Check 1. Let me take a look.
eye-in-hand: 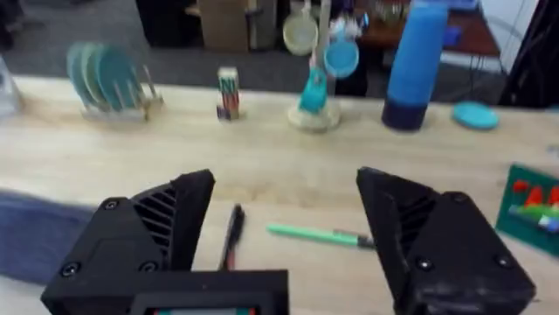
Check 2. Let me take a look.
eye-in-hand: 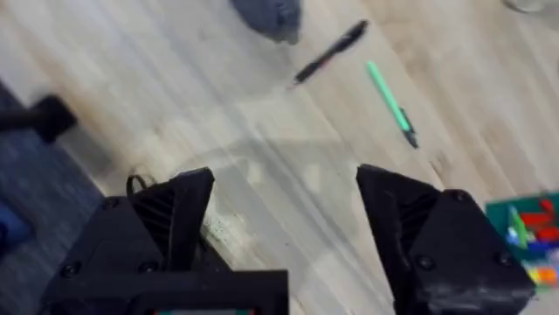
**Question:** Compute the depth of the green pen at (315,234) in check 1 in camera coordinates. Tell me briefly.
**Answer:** 39.4 centimeters.

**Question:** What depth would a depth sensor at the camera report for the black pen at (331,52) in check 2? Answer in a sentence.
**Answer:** It's about 44.5 centimeters away.

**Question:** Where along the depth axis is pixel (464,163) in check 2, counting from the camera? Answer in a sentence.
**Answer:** The depth is 49.2 centimeters.

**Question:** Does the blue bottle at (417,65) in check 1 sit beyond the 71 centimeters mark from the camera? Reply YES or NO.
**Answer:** NO

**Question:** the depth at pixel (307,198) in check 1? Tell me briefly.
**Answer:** Close to 45.1 centimeters.

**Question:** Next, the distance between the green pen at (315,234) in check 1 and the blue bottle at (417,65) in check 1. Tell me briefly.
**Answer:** 31.5 centimeters or so.

